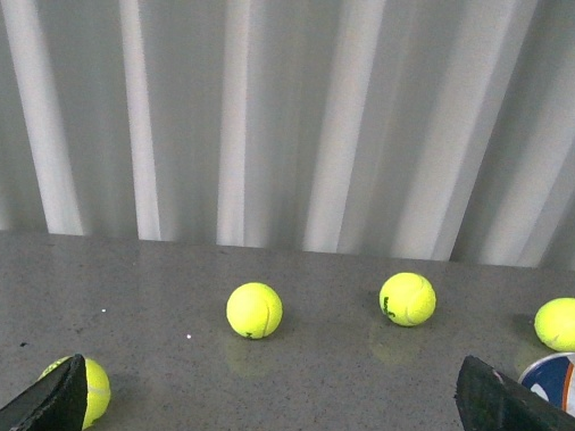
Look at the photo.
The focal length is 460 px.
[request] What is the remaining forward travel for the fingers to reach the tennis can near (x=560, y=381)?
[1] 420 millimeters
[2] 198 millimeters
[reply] 2
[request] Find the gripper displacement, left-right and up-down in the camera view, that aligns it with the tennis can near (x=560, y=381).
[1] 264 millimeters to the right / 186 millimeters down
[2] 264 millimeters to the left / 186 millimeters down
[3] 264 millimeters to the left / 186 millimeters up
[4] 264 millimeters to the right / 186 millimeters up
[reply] 1
